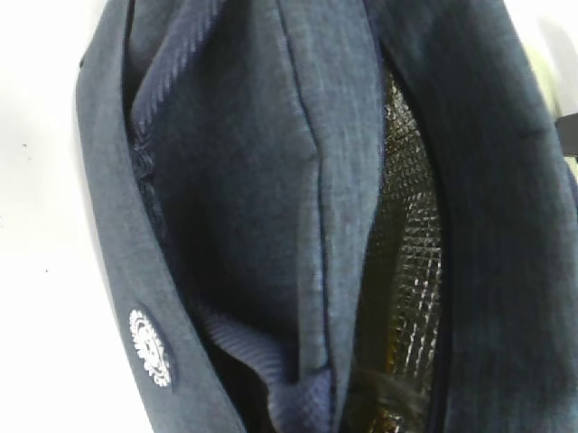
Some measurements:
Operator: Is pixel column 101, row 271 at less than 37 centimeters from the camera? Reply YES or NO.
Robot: YES
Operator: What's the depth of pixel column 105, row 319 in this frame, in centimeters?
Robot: roughly 25.9 centimeters
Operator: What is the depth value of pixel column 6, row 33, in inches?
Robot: roughly 10.0 inches
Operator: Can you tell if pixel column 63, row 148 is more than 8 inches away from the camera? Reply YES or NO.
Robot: YES
